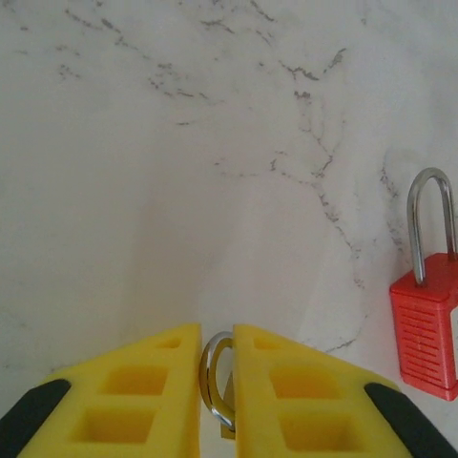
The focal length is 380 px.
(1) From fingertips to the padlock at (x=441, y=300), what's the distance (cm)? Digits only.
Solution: 8.8
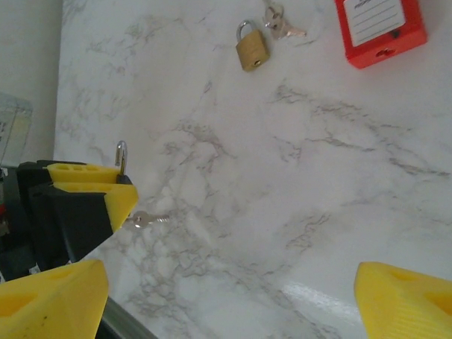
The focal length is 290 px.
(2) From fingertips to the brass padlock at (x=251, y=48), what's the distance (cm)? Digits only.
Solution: 19.1
